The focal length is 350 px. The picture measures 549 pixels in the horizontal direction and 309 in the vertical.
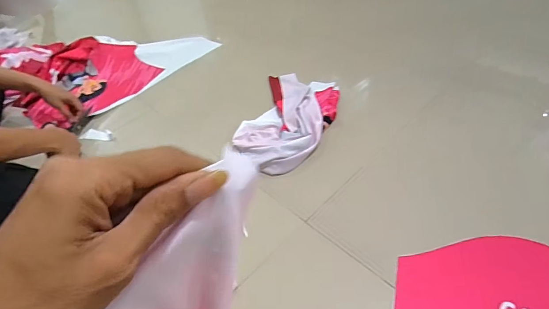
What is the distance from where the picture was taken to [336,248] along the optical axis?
633 millimetres

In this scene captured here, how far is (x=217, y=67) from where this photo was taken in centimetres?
123.6

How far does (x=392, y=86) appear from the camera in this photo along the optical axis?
1278 millimetres

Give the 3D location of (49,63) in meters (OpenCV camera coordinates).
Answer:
(-0.776, -0.315, 1.200)

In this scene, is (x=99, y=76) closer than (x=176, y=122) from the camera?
No

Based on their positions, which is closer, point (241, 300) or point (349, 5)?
point (241, 300)

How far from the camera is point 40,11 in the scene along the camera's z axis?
1.741 m

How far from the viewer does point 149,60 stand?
1.209m

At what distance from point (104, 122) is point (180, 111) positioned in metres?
0.214

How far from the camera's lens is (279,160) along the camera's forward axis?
767mm

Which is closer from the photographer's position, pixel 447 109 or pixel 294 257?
pixel 294 257

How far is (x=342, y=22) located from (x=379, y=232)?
99.6cm

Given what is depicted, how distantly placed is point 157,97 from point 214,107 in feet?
0.587

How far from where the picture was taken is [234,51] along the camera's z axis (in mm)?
1322

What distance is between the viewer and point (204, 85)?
115.3cm

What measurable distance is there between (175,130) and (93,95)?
328 millimetres

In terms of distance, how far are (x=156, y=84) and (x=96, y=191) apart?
1.043 m

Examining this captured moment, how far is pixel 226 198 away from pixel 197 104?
37.02 inches

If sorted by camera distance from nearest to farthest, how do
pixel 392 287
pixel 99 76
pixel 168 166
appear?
pixel 168 166, pixel 392 287, pixel 99 76

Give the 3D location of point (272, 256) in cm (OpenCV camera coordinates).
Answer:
(-0.3, 18.4, 62.5)

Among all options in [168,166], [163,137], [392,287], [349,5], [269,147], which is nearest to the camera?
[168,166]

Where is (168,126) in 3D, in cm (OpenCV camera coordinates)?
(-30.6, -8.1, 100.6)

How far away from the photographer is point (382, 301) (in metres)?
0.549
